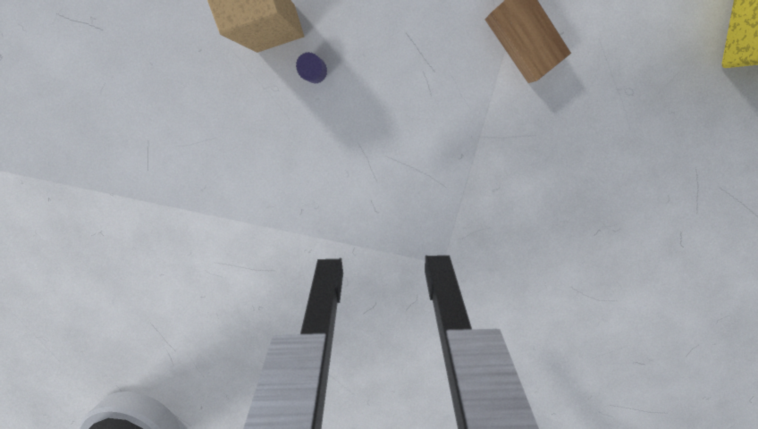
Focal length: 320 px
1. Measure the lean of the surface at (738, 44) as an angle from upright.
0 degrees
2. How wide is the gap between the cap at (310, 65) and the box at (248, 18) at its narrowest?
1.3 centimetres
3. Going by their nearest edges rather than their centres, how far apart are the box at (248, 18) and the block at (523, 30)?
12.2 centimetres
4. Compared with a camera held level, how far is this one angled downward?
73 degrees
